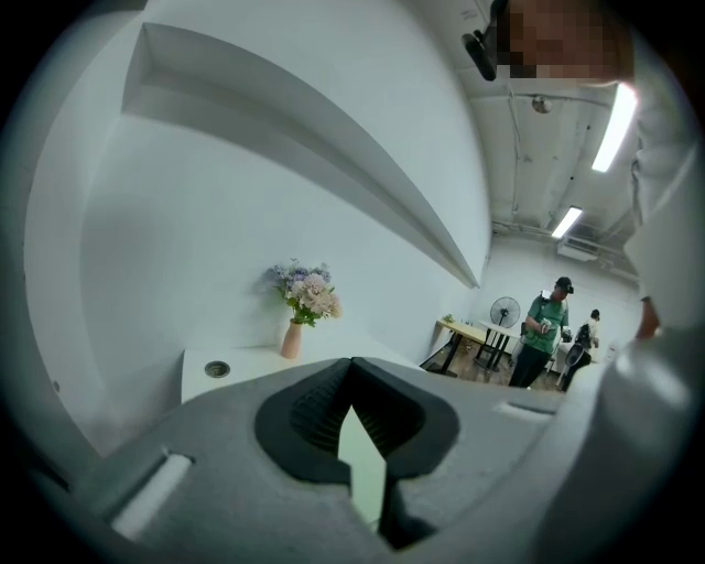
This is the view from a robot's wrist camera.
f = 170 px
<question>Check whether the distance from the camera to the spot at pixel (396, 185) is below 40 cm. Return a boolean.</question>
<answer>false</answer>
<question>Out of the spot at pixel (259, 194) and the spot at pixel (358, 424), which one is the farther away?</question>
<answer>the spot at pixel (259, 194)</answer>
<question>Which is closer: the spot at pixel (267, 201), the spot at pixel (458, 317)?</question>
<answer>the spot at pixel (267, 201)</answer>
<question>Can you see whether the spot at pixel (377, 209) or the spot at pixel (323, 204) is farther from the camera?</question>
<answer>the spot at pixel (377, 209)</answer>
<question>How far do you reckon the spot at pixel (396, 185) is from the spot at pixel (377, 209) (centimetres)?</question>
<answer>13.2 cm</answer>
